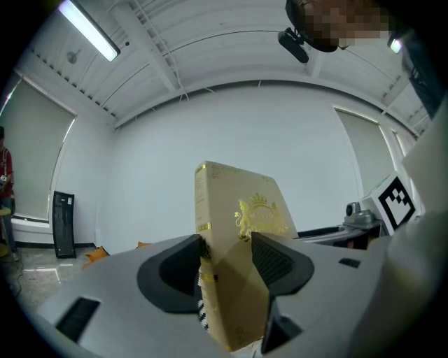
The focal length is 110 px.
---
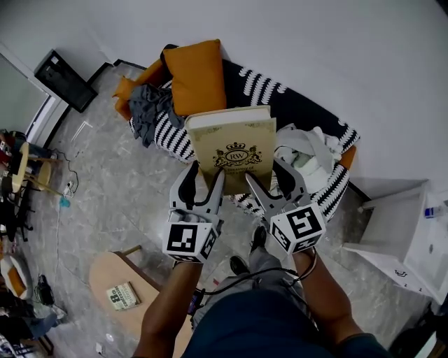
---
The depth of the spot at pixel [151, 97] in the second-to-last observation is 124.4 centimetres.
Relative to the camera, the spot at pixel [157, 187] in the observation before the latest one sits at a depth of 100.0 centimetres.
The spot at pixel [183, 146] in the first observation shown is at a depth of 105.3 centimetres.
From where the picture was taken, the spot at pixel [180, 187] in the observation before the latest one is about 93.8 centimetres away.
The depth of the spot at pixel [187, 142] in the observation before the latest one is 105.4 centimetres.
